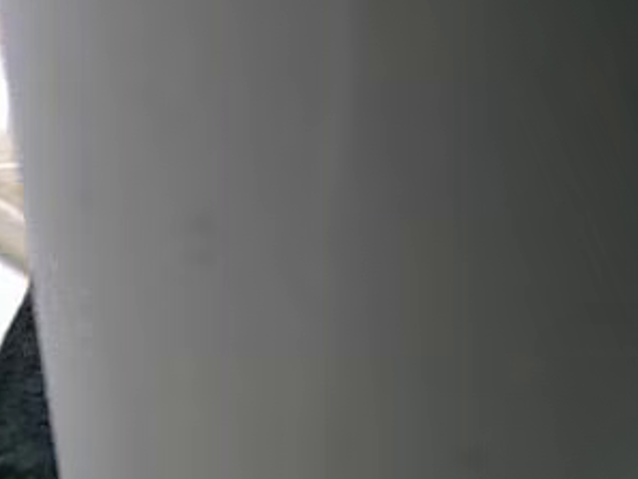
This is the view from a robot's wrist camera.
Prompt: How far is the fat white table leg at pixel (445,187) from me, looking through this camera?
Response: 1.8 in

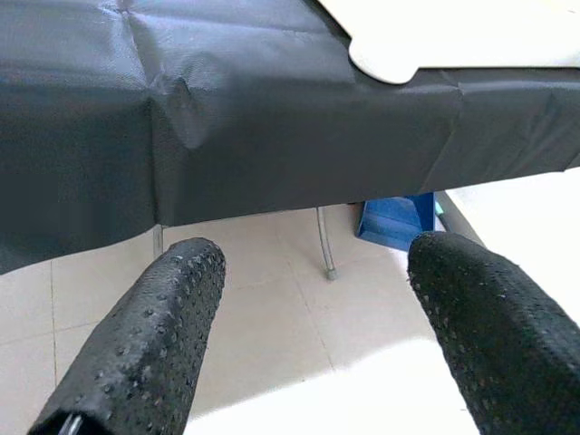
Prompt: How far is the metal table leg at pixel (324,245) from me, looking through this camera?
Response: 38.8 in

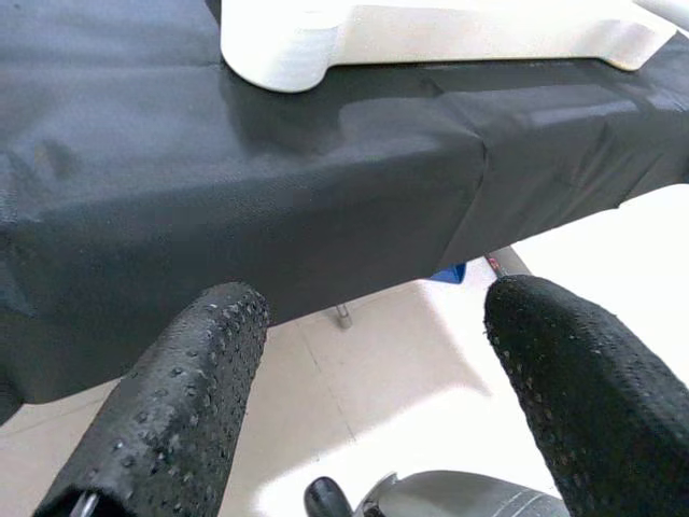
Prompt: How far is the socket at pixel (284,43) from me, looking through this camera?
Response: 8.7 in

